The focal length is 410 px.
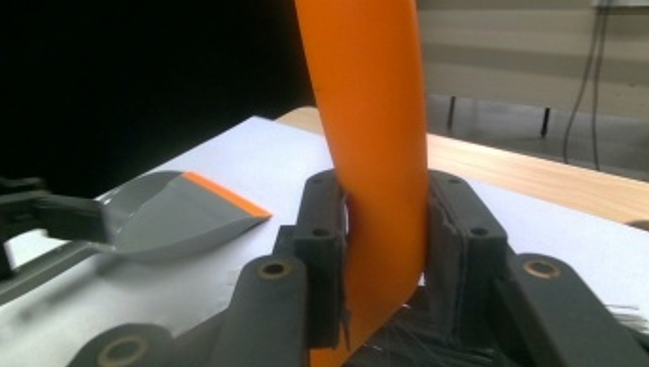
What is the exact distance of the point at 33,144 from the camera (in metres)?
0.97

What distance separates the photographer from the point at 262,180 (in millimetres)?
499

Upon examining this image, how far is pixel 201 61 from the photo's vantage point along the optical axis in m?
1.18

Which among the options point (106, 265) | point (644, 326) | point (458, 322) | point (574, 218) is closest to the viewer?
point (458, 322)

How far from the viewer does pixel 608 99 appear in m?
1.22

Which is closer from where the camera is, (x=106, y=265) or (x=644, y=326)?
(x=644, y=326)

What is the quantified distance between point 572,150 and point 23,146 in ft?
5.30

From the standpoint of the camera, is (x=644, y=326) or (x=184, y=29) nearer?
(x=644, y=326)

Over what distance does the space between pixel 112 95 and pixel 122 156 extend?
15.8 cm

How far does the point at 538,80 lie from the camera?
1329mm

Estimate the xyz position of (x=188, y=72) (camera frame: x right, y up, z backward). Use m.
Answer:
(-0.379, 0.310, -1.166)

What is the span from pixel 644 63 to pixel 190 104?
1297mm

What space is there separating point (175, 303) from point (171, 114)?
35.78 inches

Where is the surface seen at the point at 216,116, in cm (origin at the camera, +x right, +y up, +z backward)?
(-32.4, 20.4, -126.1)

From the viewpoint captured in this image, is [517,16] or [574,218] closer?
[574,218]

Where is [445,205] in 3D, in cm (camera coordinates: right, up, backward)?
(2.5, -0.4, -8.4)

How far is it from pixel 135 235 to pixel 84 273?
0.192ft

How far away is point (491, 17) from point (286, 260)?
1.50 metres

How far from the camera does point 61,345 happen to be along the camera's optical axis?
0.34 metres

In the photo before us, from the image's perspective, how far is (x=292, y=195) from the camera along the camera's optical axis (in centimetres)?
46.0

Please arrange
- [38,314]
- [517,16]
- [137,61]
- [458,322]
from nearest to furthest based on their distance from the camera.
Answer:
1. [458,322]
2. [38,314]
3. [137,61]
4. [517,16]

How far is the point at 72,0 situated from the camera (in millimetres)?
940

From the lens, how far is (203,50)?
3.864 ft
